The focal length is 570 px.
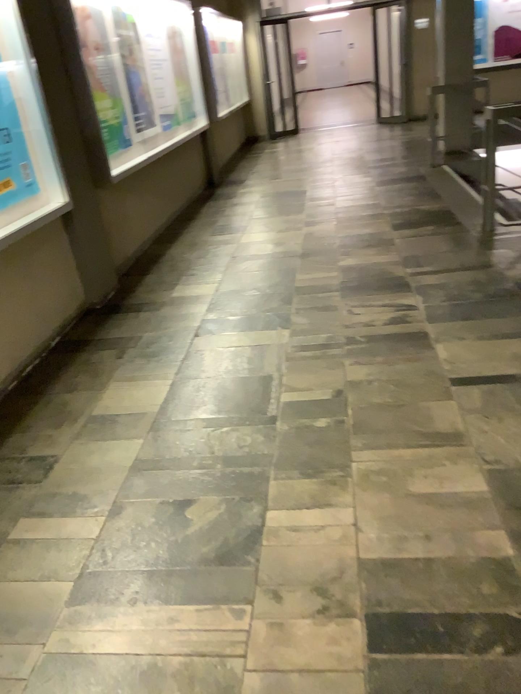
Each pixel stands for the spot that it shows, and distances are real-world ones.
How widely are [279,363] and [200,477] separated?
924mm

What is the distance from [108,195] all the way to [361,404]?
2891 mm

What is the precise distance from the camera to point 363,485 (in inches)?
80.4

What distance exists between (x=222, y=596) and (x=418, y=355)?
161 cm

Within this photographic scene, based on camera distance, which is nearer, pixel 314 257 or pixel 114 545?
pixel 114 545

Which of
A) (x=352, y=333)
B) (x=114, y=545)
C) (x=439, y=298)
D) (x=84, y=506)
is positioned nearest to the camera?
(x=114, y=545)

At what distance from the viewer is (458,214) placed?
473cm

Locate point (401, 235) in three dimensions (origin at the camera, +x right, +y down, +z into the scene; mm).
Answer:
(1157, -843, 4672)

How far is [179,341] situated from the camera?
3381mm

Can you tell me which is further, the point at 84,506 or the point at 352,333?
the point at 352,333

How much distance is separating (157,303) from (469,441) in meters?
2.46

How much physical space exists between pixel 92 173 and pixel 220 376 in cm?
202

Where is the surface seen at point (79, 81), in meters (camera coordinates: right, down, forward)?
(-1.19, -1.70, 3.78)

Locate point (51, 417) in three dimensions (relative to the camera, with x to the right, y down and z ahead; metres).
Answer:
(-1.00, 0.38, 2.77)

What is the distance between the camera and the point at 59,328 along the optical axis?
3674 mm

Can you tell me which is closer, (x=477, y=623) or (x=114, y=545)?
(x=477, y=623)

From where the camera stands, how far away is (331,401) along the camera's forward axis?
2.58m

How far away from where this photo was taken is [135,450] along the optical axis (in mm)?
2430

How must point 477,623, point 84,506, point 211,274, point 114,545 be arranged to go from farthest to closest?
1. point 211,274
2. point 84,506
3. point 114,545
4. point 477,623

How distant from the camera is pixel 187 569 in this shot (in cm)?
179

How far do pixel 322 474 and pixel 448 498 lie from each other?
1.46 ft

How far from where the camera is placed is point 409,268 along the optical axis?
13.1ft

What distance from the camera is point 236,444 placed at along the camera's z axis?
2.37m
